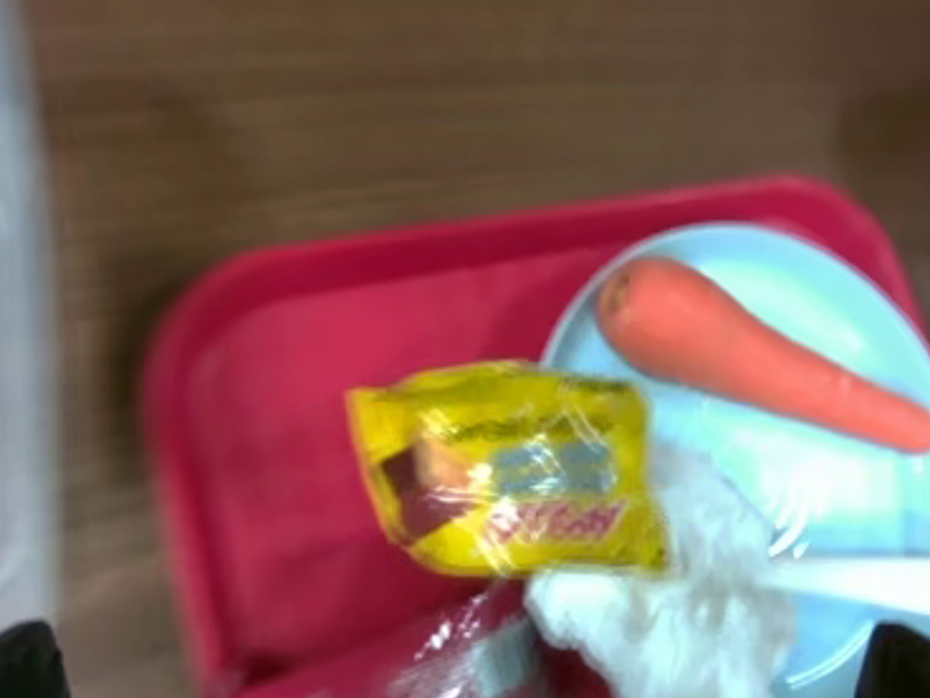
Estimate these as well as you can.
> If this photo were cropped to just its left half, would most of the orange carrot survive the crop?
[A] no
[B] yes
[A]
> Seen from the camera, which direction should I sweep my arm to get from the orange carrot over to the yellow wrapper: left or right?
[A] left
[B] right
[A]
